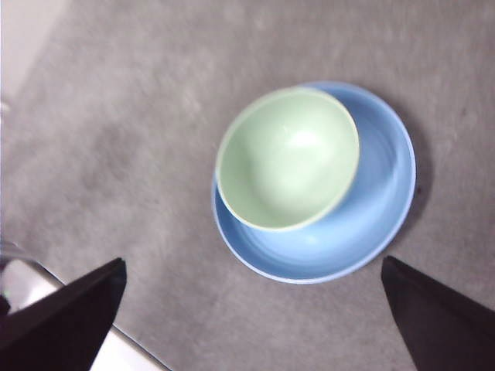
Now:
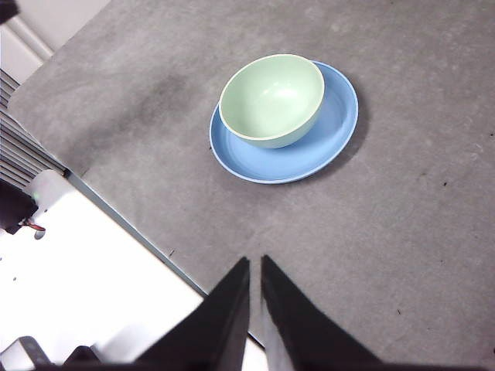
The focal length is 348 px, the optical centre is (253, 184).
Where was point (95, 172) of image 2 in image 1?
[53, 256]
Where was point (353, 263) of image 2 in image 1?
[328, 316]
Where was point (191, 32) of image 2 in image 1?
[115, 70]
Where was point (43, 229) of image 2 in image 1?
hidden
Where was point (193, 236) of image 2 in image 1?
[157, 312]
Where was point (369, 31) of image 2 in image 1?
[295, 18]
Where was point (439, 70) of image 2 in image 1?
[383, 46]
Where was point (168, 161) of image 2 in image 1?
[118, 227]
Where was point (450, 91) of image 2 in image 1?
[400, 70]
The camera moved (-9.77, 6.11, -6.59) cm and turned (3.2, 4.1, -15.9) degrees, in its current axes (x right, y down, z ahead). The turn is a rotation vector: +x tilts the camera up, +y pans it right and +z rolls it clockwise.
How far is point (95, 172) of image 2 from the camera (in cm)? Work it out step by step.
In image 1: (53, 256)
Lens distortion: small
Without the rotation = (53, 256) rotated by (-3.2, -4.1, 15.9) degrees = (1, 215)
Parallax in x = 1 - 95 = -94 px
Pixels from centre = 1 - 253 = -252 px
Depth = (focal length * move right - pixels from centre * move ahead) / parallax = (348 * (-9.77) - (-252) * (-6.59)) / (-94) = (-3399.96 - 1660.68) / (-94) = -5060.64 / (-94) = 53.8 cm
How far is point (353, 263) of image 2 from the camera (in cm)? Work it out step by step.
In image 1: (328, 316)
Lens distortion: small
Without the rotation = (328, 316) rotated by (-3.2, -4.1, 15.9) degrees = (262, 350)
Parallax in x = 262 - 353 = -91 px
Pixels from centre = 262 - 253 = 9 px
Depth = (focal length * move right - pixels from centre * move ahead) / parallax = (348 * (-9.77) - 9 * (-6.59)) / (-91) = (-3399.96 - (-59.31)) / (-91) = -3340.65 / (-91) = 36.7 cm
